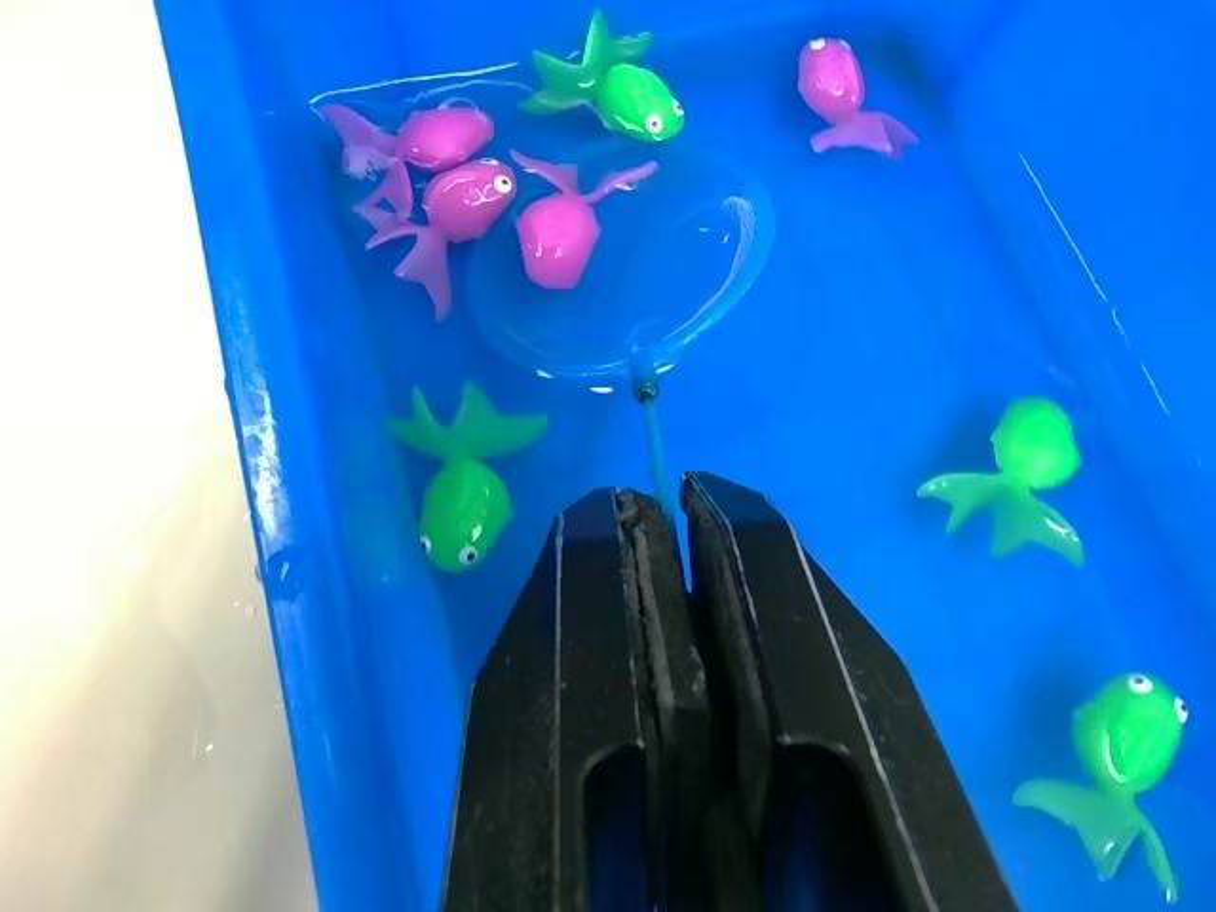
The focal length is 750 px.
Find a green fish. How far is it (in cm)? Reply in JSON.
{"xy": [466, 502], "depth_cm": 14.8}
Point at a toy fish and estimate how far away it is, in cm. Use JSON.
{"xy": [1032, 441], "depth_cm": 16.2}
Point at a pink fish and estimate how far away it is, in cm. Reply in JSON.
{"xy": [829, 71], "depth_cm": 18.7}
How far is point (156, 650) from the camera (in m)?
0.167
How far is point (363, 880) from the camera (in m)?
0.081
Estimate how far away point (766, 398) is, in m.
0.171
